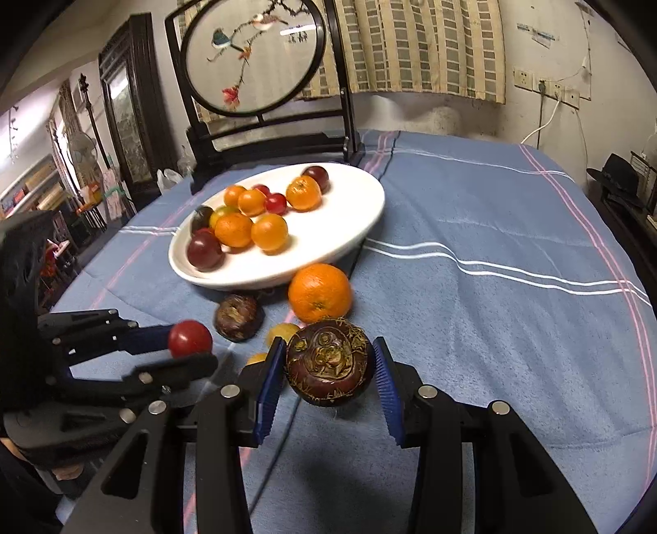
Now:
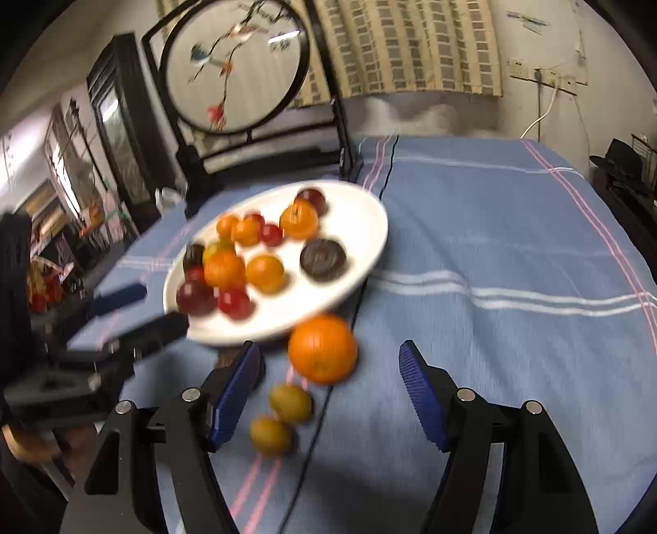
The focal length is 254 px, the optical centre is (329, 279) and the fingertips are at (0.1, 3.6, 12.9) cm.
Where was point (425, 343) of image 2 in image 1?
[412, 299]
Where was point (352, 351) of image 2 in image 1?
[347, 292]
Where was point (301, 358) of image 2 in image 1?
[300, 296]
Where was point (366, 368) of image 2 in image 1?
[358, 314]
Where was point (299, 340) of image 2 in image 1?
[299, 281]
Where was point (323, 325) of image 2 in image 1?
[323, 268]
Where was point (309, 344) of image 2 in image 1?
[310, 281]
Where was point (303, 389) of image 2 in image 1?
[300, 327]
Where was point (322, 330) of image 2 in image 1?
[322, 271]
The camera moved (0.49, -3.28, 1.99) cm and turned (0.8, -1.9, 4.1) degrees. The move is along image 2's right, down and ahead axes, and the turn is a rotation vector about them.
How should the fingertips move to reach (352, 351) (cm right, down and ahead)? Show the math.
Same point in image 1: (347, 292)
Lens distortion: small
Without the rotation = (347, 292) rotated by (-0.8, 1.9, -4.1) degrees = (357, 294)
Shift in y = 294 − 351 = -57 px
Pixels from centre = 294 − 279 = 15 px
Depth = (focal length × move down − pixels from centre × move ahead) / shift = (254 × (-3.28) − 15 × 1.99) / (-57) = (-833.12 − 29.85) / (-57) = -862.97 / (-57) = 15.1 cm
Right of the camera = (x − centre x) × depth / focal length = (352 − 329) × 15.1 / 254 = 1.4 cm
Down from the camera = (y − centre y) × depth / focal length = (351 − 279) × 15.1 / 254 = 4.3 cm
Offset = (right, down, depth) − fingertips = (1.4, 4.3, 15.1) − (0.1, 3.6, 12.9) = (1.3, 0.7, 2.2) cm
Between the fingers? no
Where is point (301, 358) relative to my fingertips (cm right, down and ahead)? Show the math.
Same point in image 1: (300, 296)
Lens distortion: small
Without the rotation = (300, 296) rotated by (-0.8, 1.9, -4.1) degrees = (310, 301)
Shift in y = 301 − 358 = -57 px
Pixels from centre = 301 − 279 = 22 px
Depth = (focal length × move down − pixels from centre × move ahead) / shift = (254 × (-3.28) − 22 × 1.99) / (-57) = (-833.12 − 43.78) / (-57) = -876.9 / (-57) = 15.4 cm
Right of the camera ≈ -1.8 cm
Down from the camera ≈ 5.0 cm
Offset = (right, down, depth) − fingertips = (-1.8, 5.0, 15.4) − (0.1, 3.6, 12.9) = (-1.9, 1.4, 2.5) cm
Between the fingers? no
